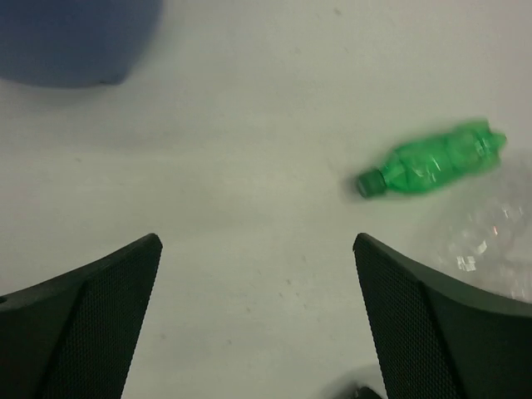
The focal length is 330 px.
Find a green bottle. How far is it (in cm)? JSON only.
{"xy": [421, 165], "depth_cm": 31.8}
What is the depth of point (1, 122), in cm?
29.4
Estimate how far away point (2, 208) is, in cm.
29.0
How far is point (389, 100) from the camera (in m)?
0.37
